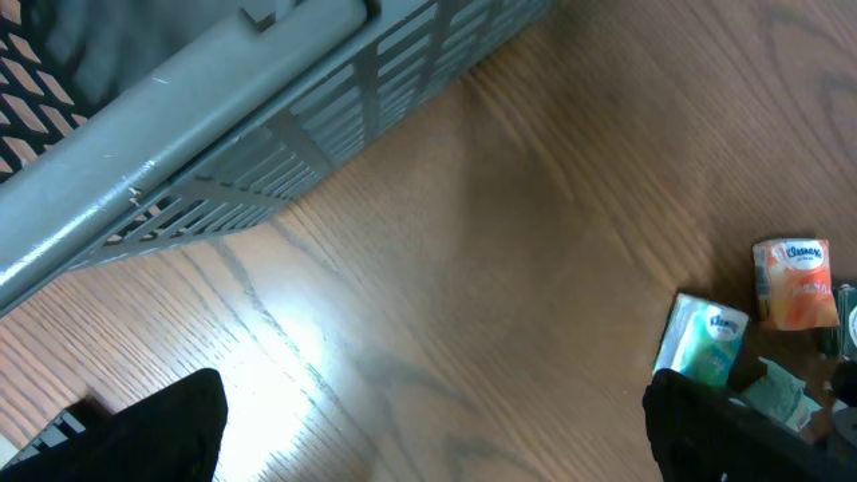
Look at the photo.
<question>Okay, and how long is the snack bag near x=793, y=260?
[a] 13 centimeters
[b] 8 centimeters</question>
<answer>[b] 8 centimeters</answer>
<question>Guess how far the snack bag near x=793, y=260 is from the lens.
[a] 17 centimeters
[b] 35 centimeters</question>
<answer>[b] 35 centimeters</answer>
